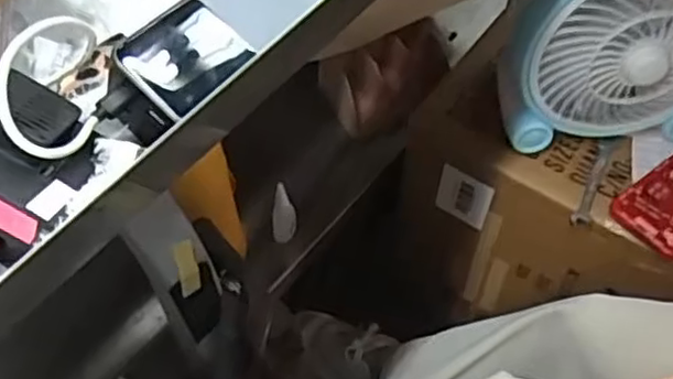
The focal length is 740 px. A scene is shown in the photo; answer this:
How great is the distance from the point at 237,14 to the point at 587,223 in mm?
468

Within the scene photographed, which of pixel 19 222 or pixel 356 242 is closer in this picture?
pixel 19 222

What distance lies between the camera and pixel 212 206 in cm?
66.2

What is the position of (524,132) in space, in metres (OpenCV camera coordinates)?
(0.182, -0.054, 0.721)

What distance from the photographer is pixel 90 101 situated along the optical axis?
0.375 metres

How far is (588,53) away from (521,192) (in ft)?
0.533

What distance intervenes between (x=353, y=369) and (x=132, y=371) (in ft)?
0.993

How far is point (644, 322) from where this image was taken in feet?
1.968

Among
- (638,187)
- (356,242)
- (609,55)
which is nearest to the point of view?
(609,55)

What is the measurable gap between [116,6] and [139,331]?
16.28 inches

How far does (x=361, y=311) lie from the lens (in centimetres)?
102.0

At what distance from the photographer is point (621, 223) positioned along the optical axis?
0.700m

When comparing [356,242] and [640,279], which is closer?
[640,279]

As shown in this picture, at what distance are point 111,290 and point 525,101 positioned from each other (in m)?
0.438

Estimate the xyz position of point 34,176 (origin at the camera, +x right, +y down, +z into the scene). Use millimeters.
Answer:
(-126, -5, 303)

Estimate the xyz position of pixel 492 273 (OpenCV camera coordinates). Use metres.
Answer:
(0.186, 0.101, 0.880)

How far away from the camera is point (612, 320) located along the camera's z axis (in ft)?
1.999

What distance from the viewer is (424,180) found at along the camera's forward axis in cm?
88.7

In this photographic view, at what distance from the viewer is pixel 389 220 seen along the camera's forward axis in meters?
0.941

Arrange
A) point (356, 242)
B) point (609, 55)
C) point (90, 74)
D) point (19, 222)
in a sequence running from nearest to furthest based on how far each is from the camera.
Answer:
point (19, 222) → point (90, 74) → point (609, 55) → point (356, 242)

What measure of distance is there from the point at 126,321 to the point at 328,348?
31.0cm

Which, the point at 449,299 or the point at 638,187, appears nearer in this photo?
the point at 638,187

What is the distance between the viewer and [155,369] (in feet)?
2.396
